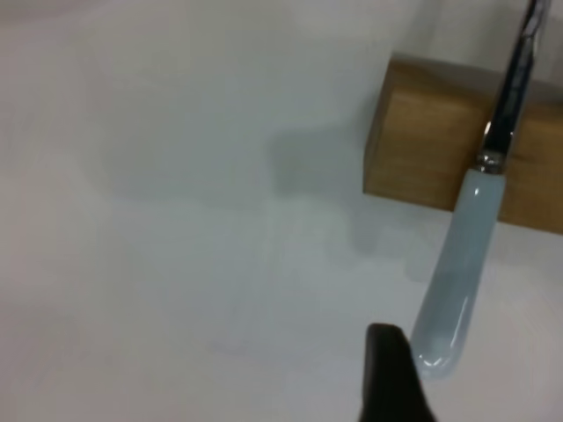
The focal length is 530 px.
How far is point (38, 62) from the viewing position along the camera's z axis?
0.584 ft

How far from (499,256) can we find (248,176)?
0.089m

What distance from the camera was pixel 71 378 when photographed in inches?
9.64

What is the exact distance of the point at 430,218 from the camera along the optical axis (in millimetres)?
180

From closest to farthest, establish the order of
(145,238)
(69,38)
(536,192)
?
(536,192) < (69,38) < (145,238)

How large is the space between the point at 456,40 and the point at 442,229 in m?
0.061

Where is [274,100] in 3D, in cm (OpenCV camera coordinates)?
(-0.1, -3.7, 17.1)

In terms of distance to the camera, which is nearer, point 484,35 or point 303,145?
point 484,35

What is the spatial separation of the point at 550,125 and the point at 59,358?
0.701ft

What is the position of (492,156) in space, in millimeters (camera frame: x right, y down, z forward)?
(53, -15, 132)

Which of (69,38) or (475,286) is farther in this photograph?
(69,38)

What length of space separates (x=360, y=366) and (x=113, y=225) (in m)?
0.111

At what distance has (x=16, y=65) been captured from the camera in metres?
0.180

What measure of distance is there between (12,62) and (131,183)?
2.15 inches

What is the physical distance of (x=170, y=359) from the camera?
0.230m

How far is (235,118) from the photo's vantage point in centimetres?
17.6

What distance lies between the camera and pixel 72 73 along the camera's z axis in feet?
0.583

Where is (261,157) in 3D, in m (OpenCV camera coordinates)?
(-0.005, -0.020, 0.180)

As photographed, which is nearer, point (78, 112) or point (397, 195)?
point (397, 195)

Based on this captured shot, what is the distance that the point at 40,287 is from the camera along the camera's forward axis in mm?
223

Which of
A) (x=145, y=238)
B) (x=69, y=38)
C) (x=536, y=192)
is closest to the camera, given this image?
(x=536, y=192)

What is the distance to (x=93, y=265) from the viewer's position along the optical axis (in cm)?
21.3
